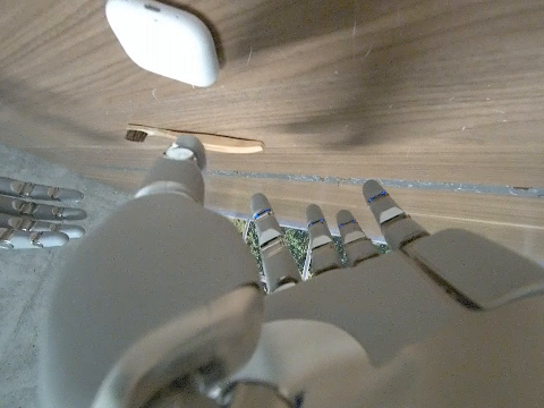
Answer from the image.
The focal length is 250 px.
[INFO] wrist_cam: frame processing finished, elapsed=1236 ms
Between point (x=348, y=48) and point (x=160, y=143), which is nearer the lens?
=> point (x=348, y=48)
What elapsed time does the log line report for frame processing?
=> The log line reports an elapsed time of 1236 ms.
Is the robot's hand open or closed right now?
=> Open, fingers extended
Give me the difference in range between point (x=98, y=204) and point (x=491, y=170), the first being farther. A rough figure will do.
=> 0.71 metres
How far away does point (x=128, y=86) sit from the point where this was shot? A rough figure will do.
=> 0.25 metres
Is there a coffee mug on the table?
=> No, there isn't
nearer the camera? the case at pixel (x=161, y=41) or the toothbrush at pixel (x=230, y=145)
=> the case
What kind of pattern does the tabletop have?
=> The tabletop has a brown wood-grain pattern with a few light scratches or specks.
